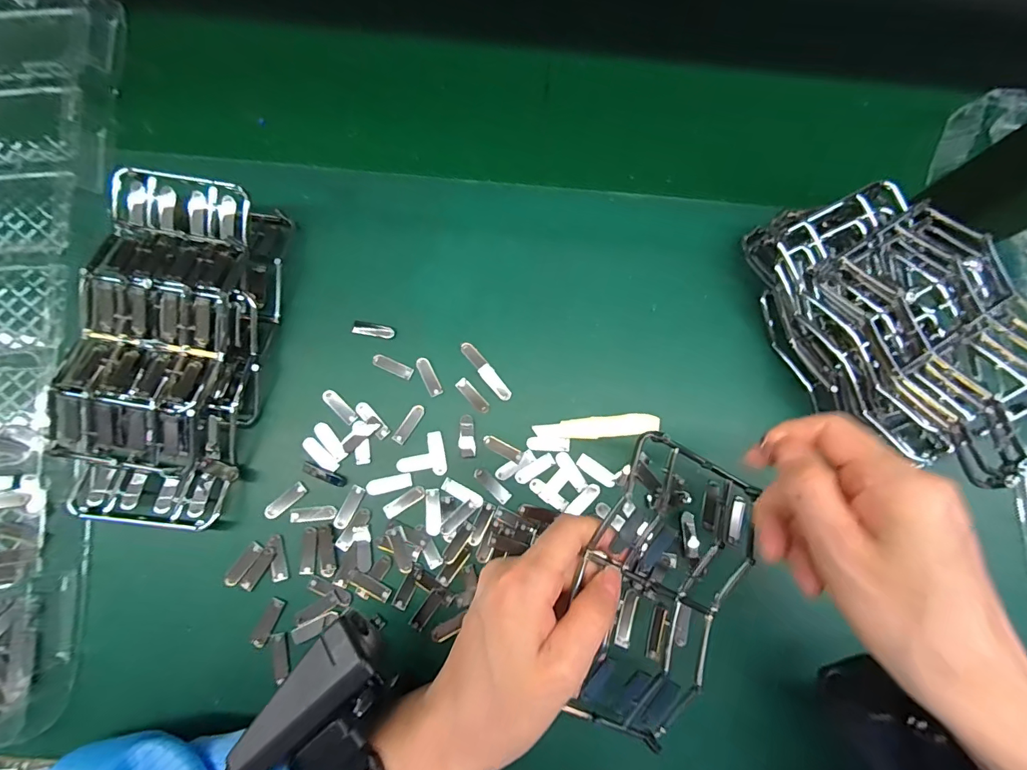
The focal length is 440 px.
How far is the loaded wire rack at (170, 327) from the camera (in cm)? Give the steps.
Edges: (204, 178), (126, 522)
Real span: about 22.5 cm
Apparent span = sqrt((204 - 126)^2 + (522 - 178)^2) = 353 px
Depth = focal length * real span / apparent span = 440 * 22.5 / 353 = 28.0 cm
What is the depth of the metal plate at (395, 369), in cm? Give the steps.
Edges: (372, 357), (412, 376)
Real span: about 2.9 cm
Apparent span = sqrt((412 - 372)^2 + (376 - 357)^2) = 44 px
Depth = focal length * real span / apparent span = 440 * 2.9 / 44 = 29.0 cm
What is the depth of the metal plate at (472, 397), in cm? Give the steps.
Edges: (458, 380), (487, 412)
Real span: about 2.9 cm
Apparent span = sqrt((487 - 458)^2 + (412 - 380)^2) = 43 px
Depth = focal length * real span / apparent span = 440 * 2.9 / 43 = 29.7 cm
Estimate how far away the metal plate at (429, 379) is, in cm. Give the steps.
Edges: (419, 357), (438, 395)
Real span: about 2.9 cm
Apparent span = sqrt((438 - 419)^2 + (395 - 357)^2) = 42 px
Depth = focal length * real span / apparent span = 440 * 2.9 / 42 = 30.4 cm
